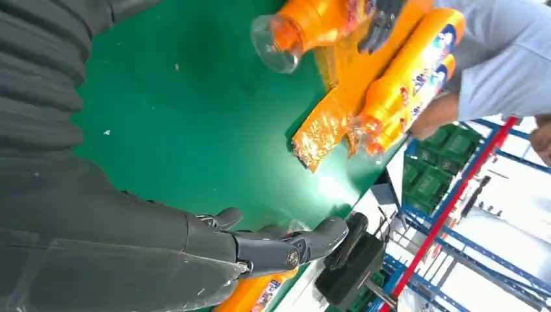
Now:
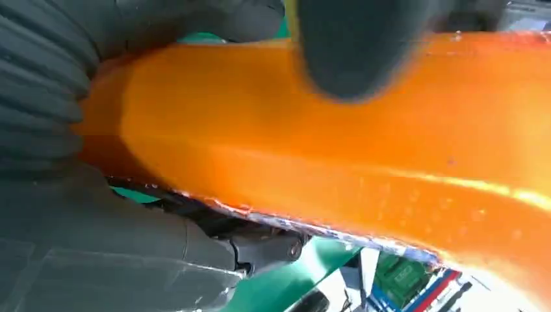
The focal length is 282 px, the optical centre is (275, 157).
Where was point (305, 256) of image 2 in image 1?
[339, 182]
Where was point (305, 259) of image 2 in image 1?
[339, 185]
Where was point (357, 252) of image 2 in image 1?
[384, 168]
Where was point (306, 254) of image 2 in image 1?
[339, 180]
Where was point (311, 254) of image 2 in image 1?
[343, 179]
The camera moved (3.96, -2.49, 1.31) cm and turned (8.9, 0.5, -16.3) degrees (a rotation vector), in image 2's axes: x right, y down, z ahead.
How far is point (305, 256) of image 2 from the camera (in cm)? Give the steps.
In image 1: (339, 182)
Lens distortion: small
Without the rotation = (339, 182) rotated by (-8.9, -0.5, 16.3) degrees = (322, 244)
Disparity in x = 322 - 305 = 17 px
Pixels from centre = 322 - 275 = 47 px
Depth = (focal length · move right - pixels from centre · move ahead) / disparity = (282 · 3.96 - 47 · 1.31) / 17 = (1116.72 - 61.57) / 17 = 1055.15 / 17 = 62.1 cm
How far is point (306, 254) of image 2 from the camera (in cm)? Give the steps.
In image 1: (339, 180)
Lens distortion: small
Without the rotation = (339, 180) rotated by (-8.9, -0.5, 16.3) degrees = (323, 242)
Disparity in x = 323 - 306 = 17 px
Pixels from centre = 323 - 275 = 48 px
Depth = (focal length · move right - pixels from centre · move ahead) / disparity = (282 · 3.96 - 48 · 1.31) / 17 = (1116.72 - 62.88) / 17 = 1053.84 / 17 = 62.0 cm
